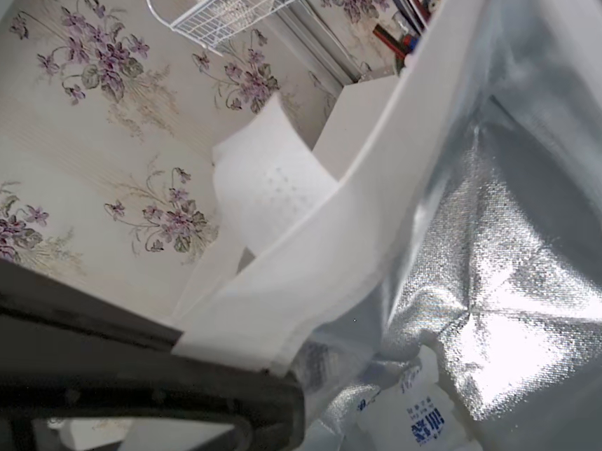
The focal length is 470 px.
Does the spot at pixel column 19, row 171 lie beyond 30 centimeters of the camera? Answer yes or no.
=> yes
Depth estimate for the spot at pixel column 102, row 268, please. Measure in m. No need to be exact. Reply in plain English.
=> The range from the camera to the spot at pixel column 102, row 268 is 0.62 meters.
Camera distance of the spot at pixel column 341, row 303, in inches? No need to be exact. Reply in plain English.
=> Looking through the camera, the spot at pixel column 341, row 303 is about 4 inches away.
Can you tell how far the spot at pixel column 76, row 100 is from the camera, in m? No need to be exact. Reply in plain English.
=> Along the camera's viewing axis, the spot at pixel column 76, row 100 is 0.60 meters out.
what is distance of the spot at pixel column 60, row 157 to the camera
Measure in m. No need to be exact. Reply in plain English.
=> The spot at pixel column 60, row 157 lies at roughly 0.59 meters from the camera.
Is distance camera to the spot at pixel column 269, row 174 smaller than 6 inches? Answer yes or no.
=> yes
